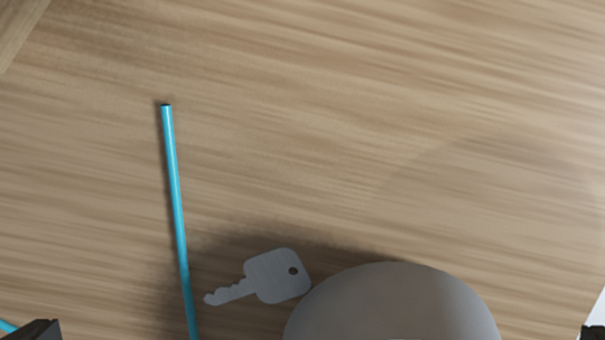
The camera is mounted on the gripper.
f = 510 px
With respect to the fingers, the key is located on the left.
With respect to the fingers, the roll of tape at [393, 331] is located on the right.
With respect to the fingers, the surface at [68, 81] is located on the left.
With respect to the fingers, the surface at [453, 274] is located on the right.
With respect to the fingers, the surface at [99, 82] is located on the left.
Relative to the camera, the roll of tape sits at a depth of 17 cm.
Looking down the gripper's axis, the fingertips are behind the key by 10 cm.
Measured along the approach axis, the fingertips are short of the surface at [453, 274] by 10 cm.
